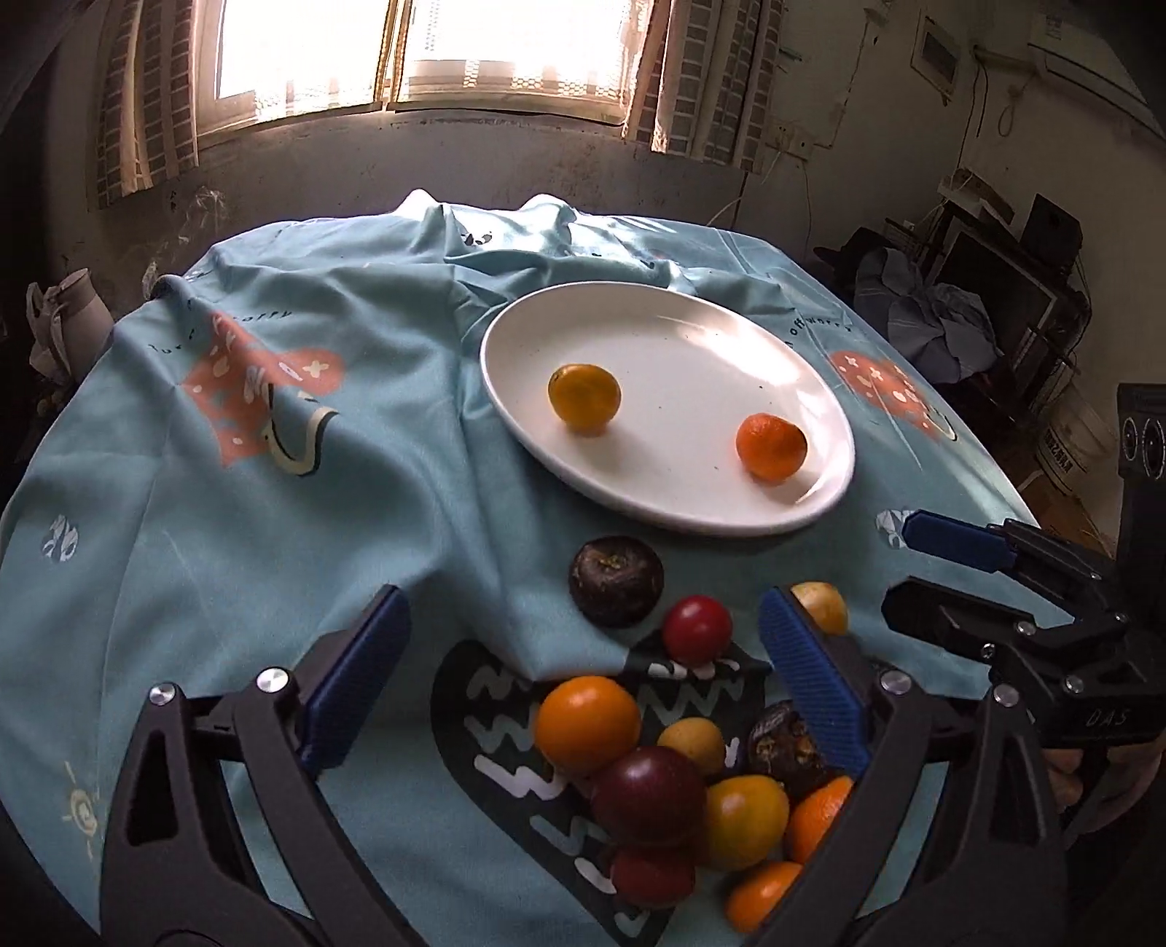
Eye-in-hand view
Q: Is the orange mandarin located at column 770, row 446 or the red cherry tomato located at column 697, row 630 the larger object in real life?
A: The orange mandarin.
Q: Going by the photo, to move the wrinkled light blue cloth located at column 291, row 474 to where the yellow-orange kumquat located at column 584, row 397 is, would you go right or left?
A: Right.
Q: From the camera's view, compared with the orange mandarin located at column 770, row 446, is the wrinkled light blue cloth located at column 291, row 474 right or left?
A: Left.
